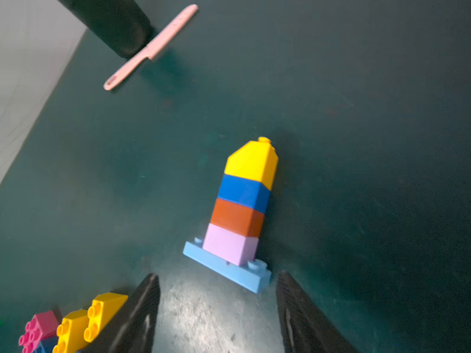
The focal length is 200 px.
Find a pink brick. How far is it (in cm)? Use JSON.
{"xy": [232, 246], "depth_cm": 14.1}
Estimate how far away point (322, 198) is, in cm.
15.1
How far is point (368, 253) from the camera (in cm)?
12.9
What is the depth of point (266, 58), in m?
0.210
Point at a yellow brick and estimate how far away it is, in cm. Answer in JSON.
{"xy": [252, 163], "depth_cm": 15.2}
